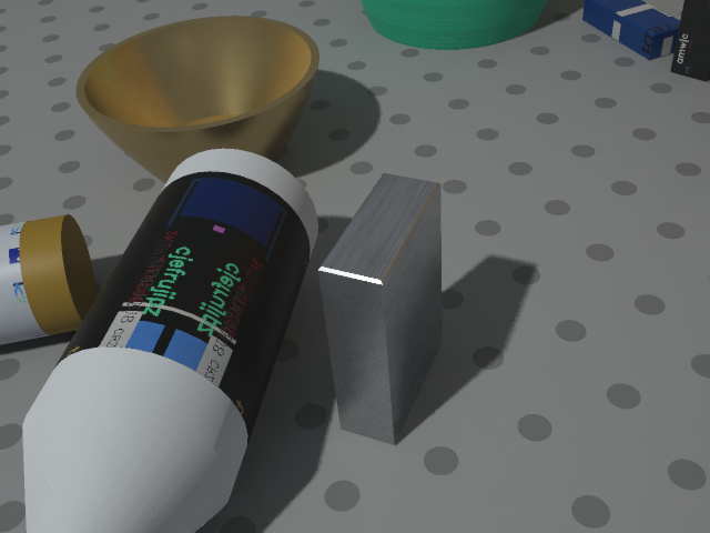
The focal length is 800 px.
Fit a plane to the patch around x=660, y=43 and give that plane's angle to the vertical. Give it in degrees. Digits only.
0
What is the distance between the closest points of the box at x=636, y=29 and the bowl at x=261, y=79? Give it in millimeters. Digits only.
188
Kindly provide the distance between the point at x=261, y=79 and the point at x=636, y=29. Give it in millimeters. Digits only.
212
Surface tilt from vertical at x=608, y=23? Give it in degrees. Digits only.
0
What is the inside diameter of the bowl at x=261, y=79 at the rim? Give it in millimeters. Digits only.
107
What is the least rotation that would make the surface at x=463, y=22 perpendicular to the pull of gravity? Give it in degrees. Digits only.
75
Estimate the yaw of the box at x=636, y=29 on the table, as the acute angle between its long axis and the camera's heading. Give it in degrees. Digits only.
19
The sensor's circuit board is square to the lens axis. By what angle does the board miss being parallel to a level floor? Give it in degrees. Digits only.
49
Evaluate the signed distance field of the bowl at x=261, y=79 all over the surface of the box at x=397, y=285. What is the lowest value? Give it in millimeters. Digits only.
101
